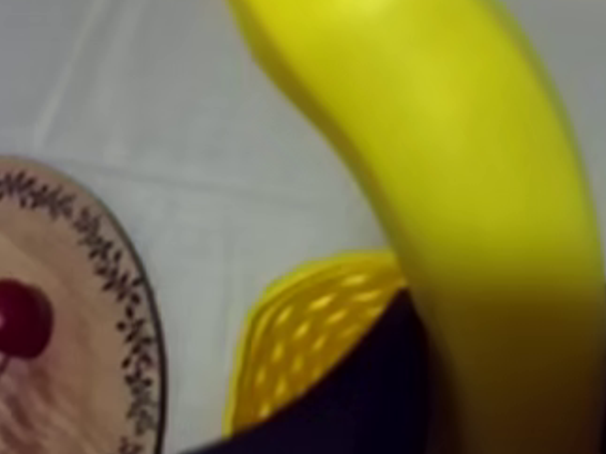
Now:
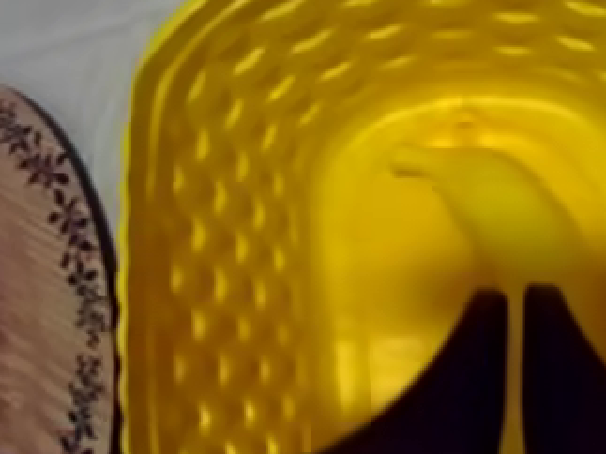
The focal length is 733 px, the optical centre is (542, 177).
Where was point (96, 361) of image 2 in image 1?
[138, 447]
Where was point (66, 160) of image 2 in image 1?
[141, 285]
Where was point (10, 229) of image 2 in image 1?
[77, 318]
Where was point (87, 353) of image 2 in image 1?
[131, 438]
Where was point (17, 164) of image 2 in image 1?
[95, 269]
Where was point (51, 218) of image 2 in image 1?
[119, 325]
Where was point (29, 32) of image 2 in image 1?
[118, 150]
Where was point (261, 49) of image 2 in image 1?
[333, 295]
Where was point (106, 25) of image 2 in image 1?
[188, 176]
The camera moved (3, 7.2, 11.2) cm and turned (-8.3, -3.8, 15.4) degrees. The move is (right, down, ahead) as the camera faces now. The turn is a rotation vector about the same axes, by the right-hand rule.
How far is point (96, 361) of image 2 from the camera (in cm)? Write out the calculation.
Same point in image 1: (138, 447)
Lens distortion: too large to triangulate
Estimated depth ≈ 26.1 cm
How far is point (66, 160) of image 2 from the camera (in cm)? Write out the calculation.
Same point in image 1: (141, 285)
Lens distortion: too large to triangulate
Estimated depth ≈ 28.5 cm
